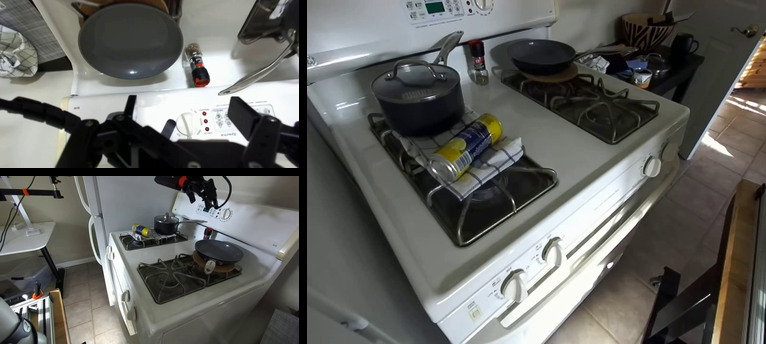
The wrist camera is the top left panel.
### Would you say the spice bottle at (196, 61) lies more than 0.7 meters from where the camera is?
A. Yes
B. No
B

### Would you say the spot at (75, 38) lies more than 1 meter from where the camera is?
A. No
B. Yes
A

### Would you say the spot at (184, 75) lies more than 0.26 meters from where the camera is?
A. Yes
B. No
A

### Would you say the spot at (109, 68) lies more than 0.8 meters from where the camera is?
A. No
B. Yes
A

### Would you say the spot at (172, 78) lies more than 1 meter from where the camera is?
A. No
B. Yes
A

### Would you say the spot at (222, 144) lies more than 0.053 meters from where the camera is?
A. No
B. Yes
B

